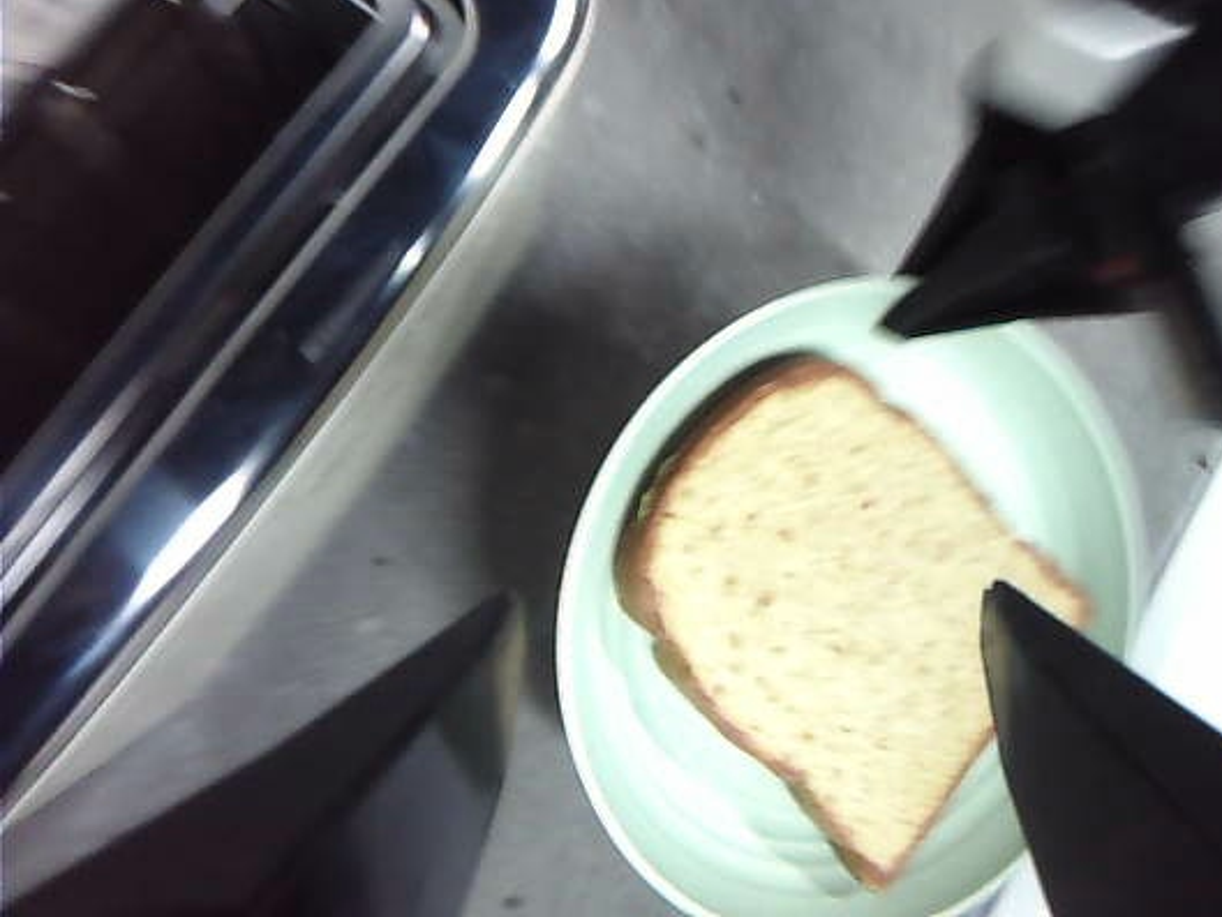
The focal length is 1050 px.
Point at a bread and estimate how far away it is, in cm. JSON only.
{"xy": [809, 560], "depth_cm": 30.2}
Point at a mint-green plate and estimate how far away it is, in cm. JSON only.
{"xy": [701, 818], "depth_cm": 31.8}
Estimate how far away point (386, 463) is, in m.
0.363
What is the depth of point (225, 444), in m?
0.186
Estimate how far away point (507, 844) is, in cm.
35.6
